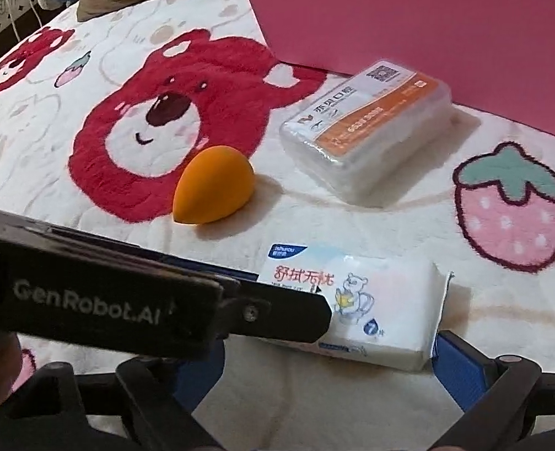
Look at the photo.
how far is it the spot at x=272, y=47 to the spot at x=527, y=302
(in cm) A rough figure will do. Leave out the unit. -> 27
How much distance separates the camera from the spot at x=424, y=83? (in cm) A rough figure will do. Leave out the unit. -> 21
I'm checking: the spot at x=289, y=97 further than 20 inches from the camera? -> no
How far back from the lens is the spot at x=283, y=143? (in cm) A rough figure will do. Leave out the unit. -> 24
